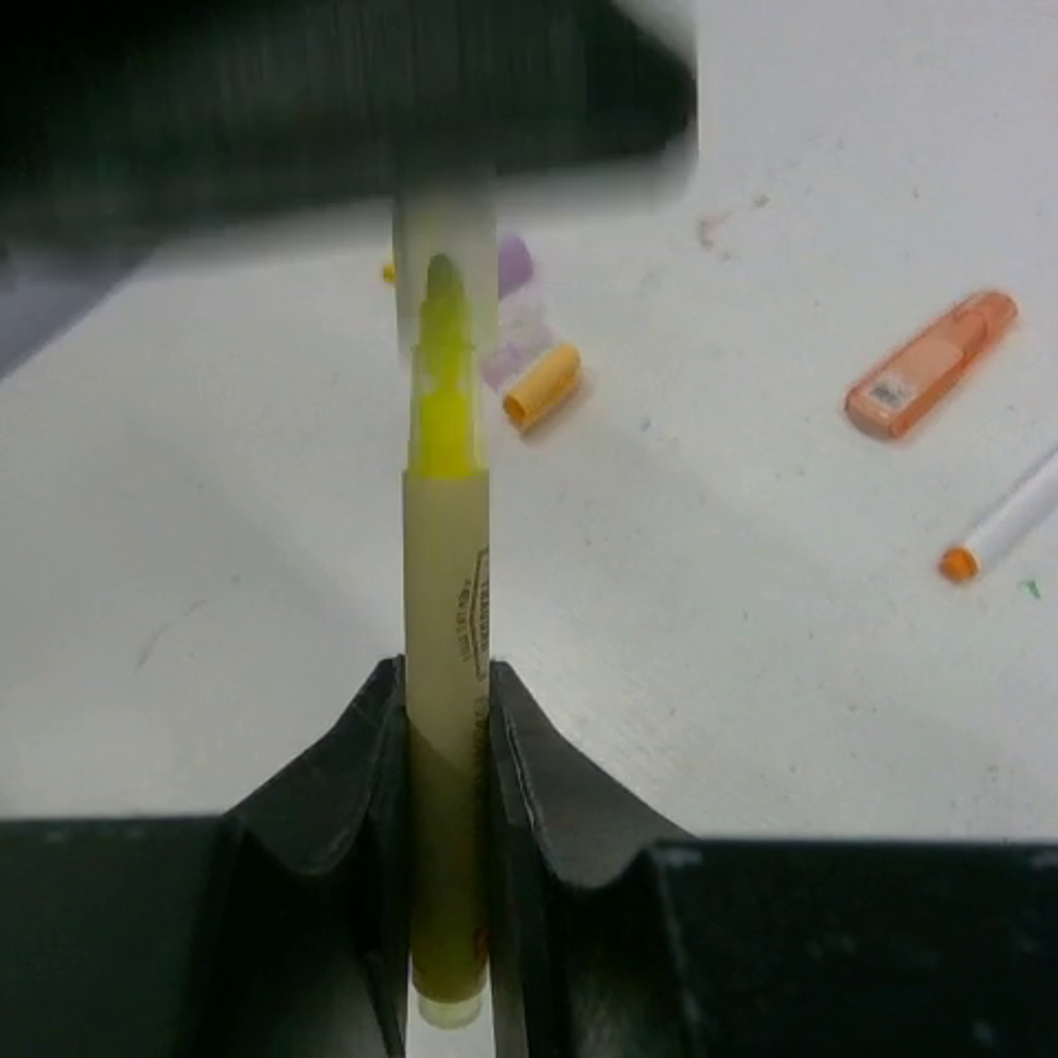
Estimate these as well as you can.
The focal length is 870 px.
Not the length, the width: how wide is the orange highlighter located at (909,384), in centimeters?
Approx. 2.5 cm
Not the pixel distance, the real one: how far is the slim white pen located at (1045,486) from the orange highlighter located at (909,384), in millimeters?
Approx. 62 mm
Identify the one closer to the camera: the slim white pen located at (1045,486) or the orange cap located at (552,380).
The slim white pen
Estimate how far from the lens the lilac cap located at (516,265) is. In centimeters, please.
Approx. 45.3 cm
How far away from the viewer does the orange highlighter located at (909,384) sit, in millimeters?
Approx. 344 mm
